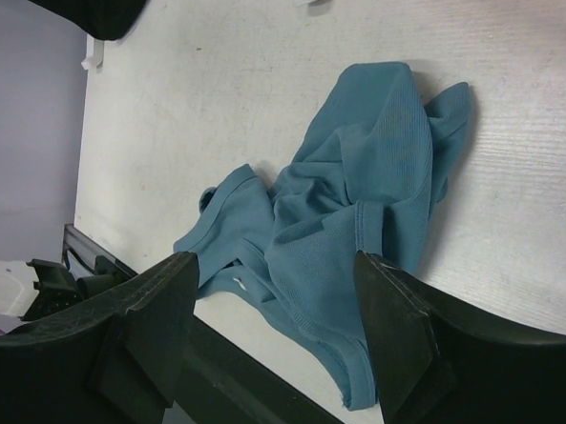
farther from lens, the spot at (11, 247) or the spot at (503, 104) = The spot at (11, 247)
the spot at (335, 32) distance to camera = 0.345 m
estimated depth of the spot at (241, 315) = 0.433 m
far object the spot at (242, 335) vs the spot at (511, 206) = The spot at (242, 335)
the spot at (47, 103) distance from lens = 0.750 m
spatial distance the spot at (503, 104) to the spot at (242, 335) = 0.341 m
